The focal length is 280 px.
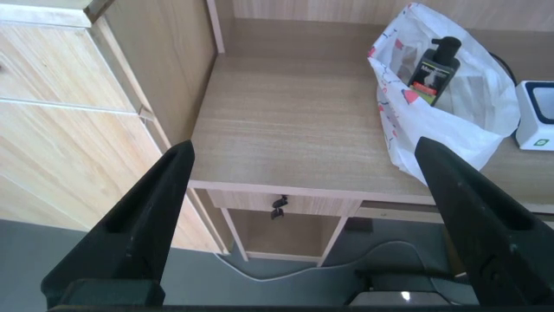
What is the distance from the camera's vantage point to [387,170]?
478 millimetres

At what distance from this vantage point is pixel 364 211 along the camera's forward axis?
0.567m

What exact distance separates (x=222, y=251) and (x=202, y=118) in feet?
2.068

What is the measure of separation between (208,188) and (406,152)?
1.075 feet

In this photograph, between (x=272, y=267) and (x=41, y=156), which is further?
(x=272, y=267)

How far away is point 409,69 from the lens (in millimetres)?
593

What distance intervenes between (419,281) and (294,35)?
94.4cm

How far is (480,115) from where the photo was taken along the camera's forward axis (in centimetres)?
51.6

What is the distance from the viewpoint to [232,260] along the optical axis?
42.71 inches

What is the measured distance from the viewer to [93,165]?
560 mm

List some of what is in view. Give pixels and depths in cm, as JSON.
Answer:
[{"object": "bag", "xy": [446, 103], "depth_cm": 56.1}]

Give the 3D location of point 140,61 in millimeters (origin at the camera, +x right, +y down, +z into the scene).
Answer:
(-177, -133, 381)

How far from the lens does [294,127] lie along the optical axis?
0.526m

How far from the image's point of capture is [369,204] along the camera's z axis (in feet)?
1.735

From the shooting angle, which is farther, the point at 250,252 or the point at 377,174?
the point at 250,252

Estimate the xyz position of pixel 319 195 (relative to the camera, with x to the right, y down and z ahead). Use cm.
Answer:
(7.4, 5.4, 47.5)

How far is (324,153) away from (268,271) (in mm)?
711

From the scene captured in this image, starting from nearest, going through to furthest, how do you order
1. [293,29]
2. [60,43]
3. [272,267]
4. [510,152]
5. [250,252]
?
[60,43]
[510,152]
[293,29]
[250,252]
[272,267]
